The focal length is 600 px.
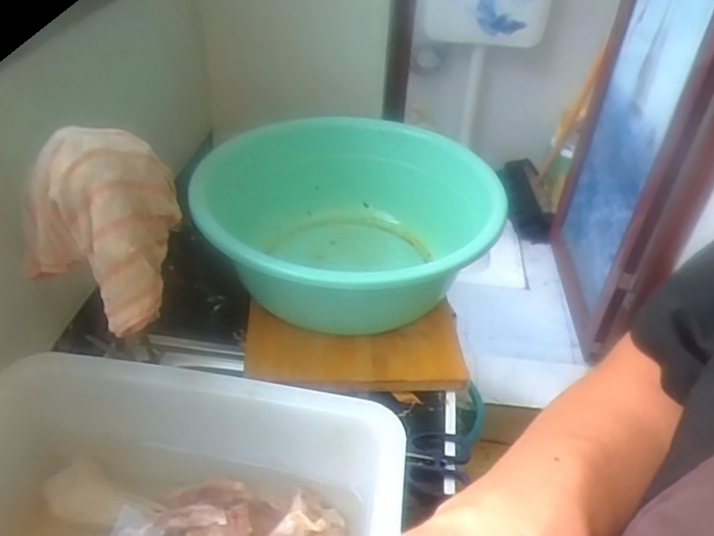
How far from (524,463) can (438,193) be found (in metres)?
0.862

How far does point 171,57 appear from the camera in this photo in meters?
1.202

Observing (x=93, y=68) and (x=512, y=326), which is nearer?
(x=93, y=68)

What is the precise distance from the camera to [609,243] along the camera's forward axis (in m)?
1.803

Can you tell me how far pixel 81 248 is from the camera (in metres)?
0.497

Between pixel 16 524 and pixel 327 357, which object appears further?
pixel 327 357

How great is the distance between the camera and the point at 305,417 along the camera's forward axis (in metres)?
0.559

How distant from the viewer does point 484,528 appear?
0.659ft

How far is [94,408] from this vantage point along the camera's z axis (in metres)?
0.594

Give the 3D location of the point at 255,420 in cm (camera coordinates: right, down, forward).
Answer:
(-9.7, 14.5, 57.6)

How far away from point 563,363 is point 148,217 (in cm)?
163.6

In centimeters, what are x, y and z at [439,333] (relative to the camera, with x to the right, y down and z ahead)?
(11.9, 9.4, 87.3)

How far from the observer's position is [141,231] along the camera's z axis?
51.7 cm

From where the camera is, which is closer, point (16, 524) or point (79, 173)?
point (79, 173)

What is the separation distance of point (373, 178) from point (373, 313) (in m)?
0.378

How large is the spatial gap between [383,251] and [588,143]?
45.31 inches

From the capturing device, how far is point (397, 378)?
2.565ft

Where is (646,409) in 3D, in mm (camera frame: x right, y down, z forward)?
(135, 66, 281)

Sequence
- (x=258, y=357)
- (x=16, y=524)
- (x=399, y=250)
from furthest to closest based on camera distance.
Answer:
(x=399, y=250) → (x=258, y=357) → (x=16, y=524)

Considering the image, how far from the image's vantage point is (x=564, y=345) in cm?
196.5

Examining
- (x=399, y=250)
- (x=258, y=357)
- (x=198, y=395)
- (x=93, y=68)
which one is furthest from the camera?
(x=93, y=68)

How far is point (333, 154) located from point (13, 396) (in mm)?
665

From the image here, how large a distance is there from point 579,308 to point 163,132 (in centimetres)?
136.1
